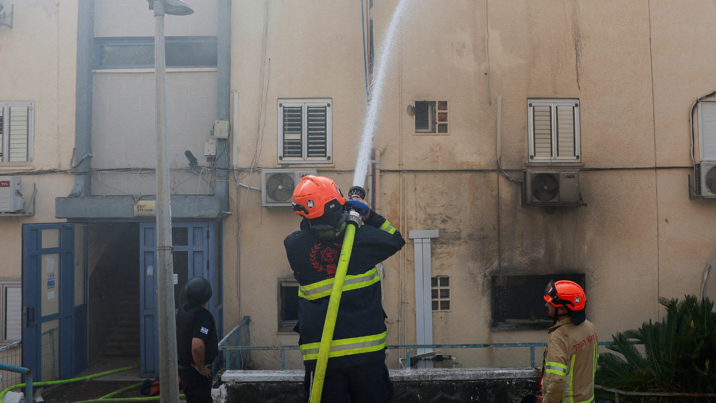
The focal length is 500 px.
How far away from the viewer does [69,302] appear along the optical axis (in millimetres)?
8261

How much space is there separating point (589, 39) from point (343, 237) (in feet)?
23.5

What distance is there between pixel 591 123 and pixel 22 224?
9787mm

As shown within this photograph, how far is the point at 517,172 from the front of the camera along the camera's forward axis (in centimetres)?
861

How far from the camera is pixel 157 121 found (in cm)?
566

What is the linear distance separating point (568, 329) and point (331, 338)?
6.50 ft

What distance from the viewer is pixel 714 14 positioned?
8.88 meters

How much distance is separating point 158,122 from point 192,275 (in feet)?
10.1

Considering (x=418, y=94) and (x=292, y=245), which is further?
(x=418, y=94)

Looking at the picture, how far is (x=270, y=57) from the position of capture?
8.52m

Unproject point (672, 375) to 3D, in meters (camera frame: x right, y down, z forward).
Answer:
(3.63, 2.02, 5.91)

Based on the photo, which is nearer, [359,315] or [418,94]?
[359,315]

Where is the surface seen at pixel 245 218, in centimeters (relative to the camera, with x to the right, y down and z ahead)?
(-190, 28, 837)

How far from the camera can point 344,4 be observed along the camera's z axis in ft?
28.0

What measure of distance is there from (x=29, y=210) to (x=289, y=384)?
5593 millimetres

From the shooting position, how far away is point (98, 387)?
7957 millimetres

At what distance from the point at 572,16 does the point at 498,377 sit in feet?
20.2

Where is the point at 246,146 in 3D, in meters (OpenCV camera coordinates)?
(-1.90, -0.94, 8.44)

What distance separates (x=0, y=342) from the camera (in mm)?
8280

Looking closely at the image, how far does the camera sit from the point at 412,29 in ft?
28.1

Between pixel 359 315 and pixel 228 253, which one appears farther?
pixel 228 253
